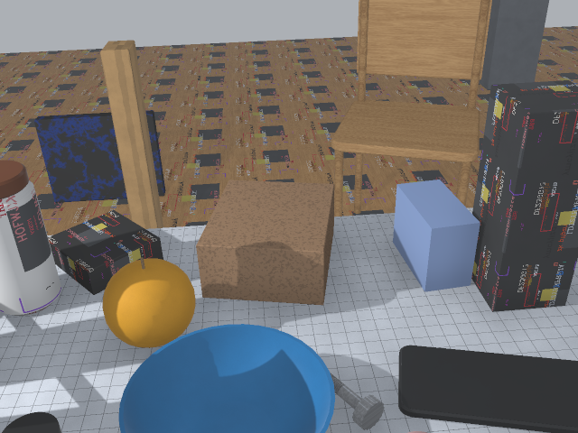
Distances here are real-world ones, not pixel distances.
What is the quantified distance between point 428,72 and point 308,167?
856 mm

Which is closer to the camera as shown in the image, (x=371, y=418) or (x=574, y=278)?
(x=371, y=418)

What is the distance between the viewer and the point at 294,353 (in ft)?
1.503

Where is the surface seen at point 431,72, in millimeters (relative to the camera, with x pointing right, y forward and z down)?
(482, 1997, -488)

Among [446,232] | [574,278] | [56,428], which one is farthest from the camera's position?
[574,278]

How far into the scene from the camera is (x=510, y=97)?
48.2 centimetres

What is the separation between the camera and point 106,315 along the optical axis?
49.3 cm

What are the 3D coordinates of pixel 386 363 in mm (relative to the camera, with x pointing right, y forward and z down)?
(81, 494, 124)

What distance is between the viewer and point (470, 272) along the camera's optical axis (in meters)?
0.577

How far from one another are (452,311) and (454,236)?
2.76 inches

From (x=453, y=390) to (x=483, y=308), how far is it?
0.397 ft

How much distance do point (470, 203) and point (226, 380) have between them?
207.4 centimetres

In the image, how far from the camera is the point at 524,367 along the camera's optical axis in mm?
475

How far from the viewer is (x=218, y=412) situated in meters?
0.449

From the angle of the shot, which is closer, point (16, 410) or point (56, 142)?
point (16, 410)

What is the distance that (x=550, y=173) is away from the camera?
0.479m

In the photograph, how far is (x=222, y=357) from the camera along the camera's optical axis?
47.3 cm

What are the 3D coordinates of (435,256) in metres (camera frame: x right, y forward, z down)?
(0.139, 0.558, 0.038)

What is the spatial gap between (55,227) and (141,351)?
1952 mm

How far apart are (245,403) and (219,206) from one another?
0.736 ft

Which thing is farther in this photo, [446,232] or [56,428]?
[446,232]

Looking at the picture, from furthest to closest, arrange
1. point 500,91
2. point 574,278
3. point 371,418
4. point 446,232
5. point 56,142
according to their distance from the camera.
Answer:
1. point 56,142
2. point 574,278
3. point 446,232
4. point 500,91
5. point 371,418

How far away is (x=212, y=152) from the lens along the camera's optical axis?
2.901 m
